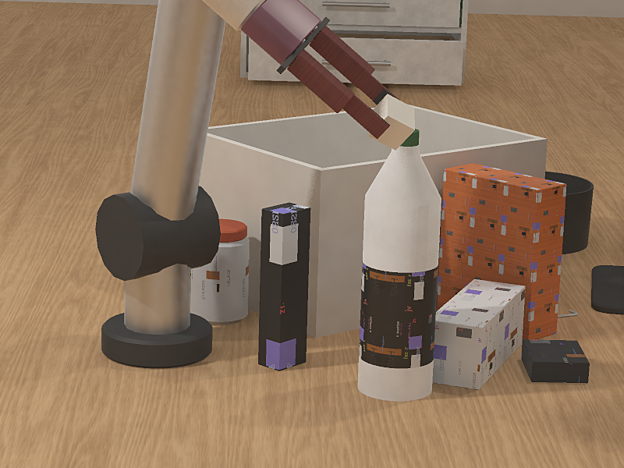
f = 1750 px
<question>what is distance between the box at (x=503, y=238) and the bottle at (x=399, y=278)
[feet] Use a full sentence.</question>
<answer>The box at (x=503, y=238) and the bottle at (x=399, y=278) are 1.0 feet apart.</answer>
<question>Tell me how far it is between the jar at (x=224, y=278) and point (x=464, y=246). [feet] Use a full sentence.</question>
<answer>The direct distance between the jar at (x=224, y=278) and point (x=464, y=246) works out to 1.0 feet.</answer>
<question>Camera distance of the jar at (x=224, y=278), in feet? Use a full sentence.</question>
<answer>The distance from the camera to the jar at (x=224, y=278) is 7.4 feet.</answer>
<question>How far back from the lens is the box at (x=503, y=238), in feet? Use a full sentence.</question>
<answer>From where the picture was taken, the box at (x=503, y=238) is about 7.4 feet away.</answer>
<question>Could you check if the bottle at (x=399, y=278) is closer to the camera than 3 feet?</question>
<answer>No</answer>
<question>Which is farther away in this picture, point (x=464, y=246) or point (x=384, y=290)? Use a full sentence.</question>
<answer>Comparing how far point (x=464, y=246) and point (x=384, y=290) are from the camera, the farther is point (x=464, y=246).</answer>
